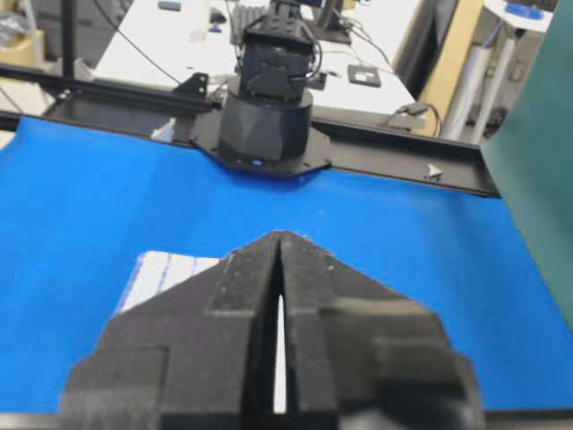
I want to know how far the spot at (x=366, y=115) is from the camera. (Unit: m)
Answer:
1.105 meters
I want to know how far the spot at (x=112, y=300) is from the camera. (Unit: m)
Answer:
0.531 meters
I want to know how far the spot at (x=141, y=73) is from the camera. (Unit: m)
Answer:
1.068 meters
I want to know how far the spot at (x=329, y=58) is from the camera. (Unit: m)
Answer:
1.359 meters
